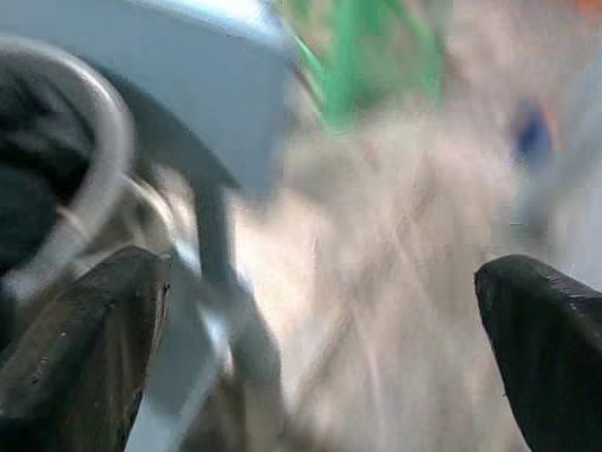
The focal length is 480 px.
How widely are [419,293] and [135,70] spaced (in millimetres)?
719

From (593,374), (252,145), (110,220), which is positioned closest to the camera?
(593,374)

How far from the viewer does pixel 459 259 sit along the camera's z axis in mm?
1023

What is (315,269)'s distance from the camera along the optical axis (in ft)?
3.287

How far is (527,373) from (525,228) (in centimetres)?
98.4

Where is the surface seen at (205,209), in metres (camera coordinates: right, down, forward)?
(-0.112, -0.019, 0.556)

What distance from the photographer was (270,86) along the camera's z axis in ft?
1.328

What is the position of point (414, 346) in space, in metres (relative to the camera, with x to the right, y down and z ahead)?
(0.218, 0.232, 0.912)

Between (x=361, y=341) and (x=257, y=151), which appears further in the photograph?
(x=361, y=341)

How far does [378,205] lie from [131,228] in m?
0.795

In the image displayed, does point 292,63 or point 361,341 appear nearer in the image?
point 292,63

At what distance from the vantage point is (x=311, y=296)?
3.171 feet

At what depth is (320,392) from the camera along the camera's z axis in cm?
86.1

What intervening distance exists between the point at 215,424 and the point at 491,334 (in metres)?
0.823

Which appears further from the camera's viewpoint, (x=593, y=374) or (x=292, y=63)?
(x=292, y=63)

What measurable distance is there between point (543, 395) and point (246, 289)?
1.937 feet

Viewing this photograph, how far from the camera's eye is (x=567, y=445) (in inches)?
2.93

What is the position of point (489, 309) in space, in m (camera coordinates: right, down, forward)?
(0.039, 0.018, 0.100)

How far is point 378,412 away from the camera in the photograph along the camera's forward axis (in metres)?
0.844

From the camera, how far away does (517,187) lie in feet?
3.742

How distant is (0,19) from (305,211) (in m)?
0.709

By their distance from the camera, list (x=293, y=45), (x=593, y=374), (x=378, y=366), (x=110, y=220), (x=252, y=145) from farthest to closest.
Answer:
(x=378, y=366), (x=252, y=145), (x=293, y=45), (x=110, y=220), (x=593, y=374)

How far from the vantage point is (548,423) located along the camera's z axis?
7.9 cm
